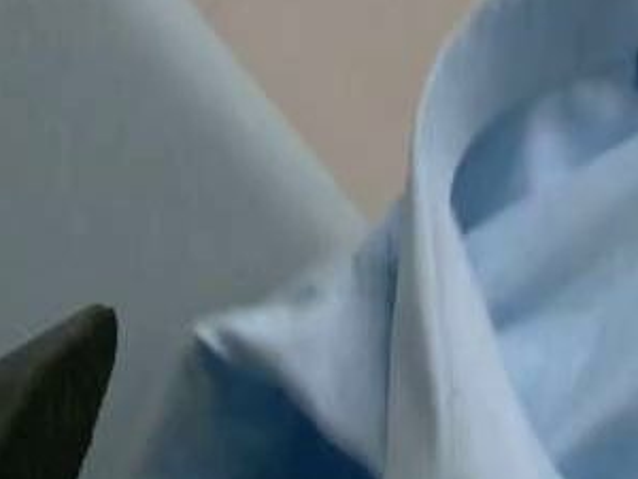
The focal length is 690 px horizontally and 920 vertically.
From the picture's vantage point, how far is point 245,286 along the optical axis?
458mm

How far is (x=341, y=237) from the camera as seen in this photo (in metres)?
0.497

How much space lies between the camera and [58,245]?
1.377ft

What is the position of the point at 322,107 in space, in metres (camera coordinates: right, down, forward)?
(0.003, -0.080, 0.582)

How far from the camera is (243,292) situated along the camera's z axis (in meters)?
0.459

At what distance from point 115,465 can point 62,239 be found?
0.382ft

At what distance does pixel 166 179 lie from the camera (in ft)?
1.425

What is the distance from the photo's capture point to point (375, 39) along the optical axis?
1.913 ft

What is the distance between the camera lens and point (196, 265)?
44.7 cm

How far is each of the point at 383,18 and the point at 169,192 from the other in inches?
9.29

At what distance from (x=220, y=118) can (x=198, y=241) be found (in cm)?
6.0

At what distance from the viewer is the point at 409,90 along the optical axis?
0.599 metres

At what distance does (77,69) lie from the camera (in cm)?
41.0

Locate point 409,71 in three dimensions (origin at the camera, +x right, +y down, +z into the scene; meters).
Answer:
(0.077, -0.105, 0.597)

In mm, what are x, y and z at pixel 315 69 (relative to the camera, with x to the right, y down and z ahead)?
(-2, -102, 576)

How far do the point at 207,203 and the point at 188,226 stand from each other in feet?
0.054
